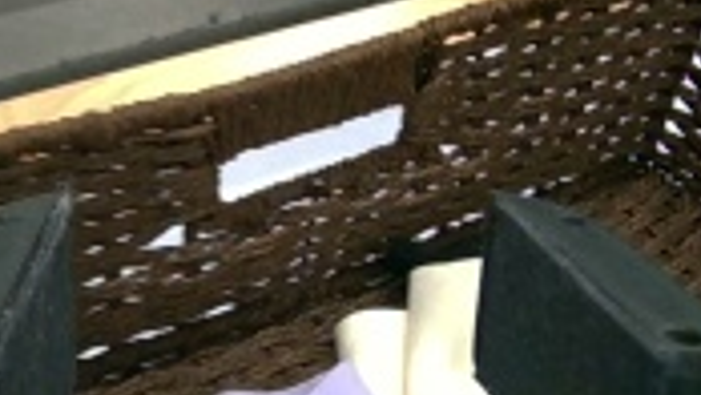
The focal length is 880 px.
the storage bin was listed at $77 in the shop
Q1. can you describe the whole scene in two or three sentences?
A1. the camera is looking down into a brown woven basket with a cut-out handle in its side. some soft-looking cream and pale purple items sit near the bottom of the view, with a dark gripper jaw on either side. bright white shows through the gaps in the weave, and there's a tan strip and a grey area beyond the rim.

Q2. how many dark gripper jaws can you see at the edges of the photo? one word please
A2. two

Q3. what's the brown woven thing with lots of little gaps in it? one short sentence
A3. it's a wicker-style basket.

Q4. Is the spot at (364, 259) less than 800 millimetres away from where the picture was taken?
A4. Yep

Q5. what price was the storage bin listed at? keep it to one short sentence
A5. it was listed at $77.

